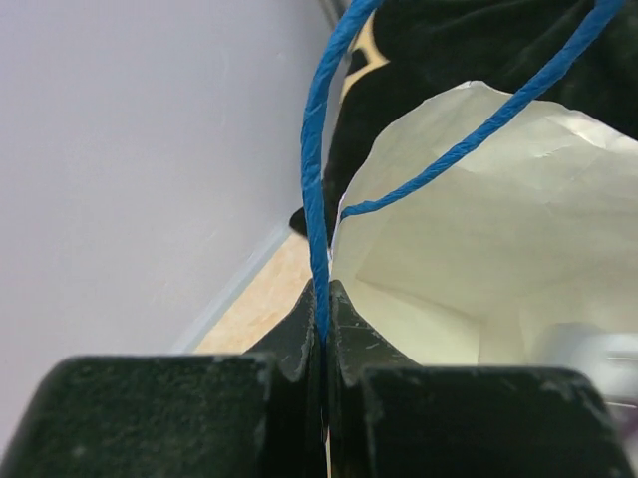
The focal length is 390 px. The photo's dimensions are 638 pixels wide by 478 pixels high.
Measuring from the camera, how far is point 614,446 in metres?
0.029

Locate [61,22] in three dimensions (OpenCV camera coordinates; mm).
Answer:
(-269, -222, 394)

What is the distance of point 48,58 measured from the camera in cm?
39.7

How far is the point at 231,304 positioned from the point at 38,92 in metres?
0.374

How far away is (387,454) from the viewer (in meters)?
0.029

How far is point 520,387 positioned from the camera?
0.032m

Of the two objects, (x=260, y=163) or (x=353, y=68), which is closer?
(x=353, y=68)

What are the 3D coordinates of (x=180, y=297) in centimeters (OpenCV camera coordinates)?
(-22.4, 9.0, 60.8)

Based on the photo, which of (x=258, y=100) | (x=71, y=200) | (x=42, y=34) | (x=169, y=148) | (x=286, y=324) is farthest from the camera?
(x=258, y=100)

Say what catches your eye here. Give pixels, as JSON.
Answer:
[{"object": "blue cord handle", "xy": [317, 169]}]

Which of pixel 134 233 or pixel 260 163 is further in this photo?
pixel 260 163

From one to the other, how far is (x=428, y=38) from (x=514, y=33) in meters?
0.085

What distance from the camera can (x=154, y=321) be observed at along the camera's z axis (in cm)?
59.1

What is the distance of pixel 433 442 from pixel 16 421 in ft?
2.209

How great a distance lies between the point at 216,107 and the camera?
53.5 centimetres

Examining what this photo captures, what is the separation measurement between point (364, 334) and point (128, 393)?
2.62 inches

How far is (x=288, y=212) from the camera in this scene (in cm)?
68.5

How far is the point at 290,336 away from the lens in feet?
0.298
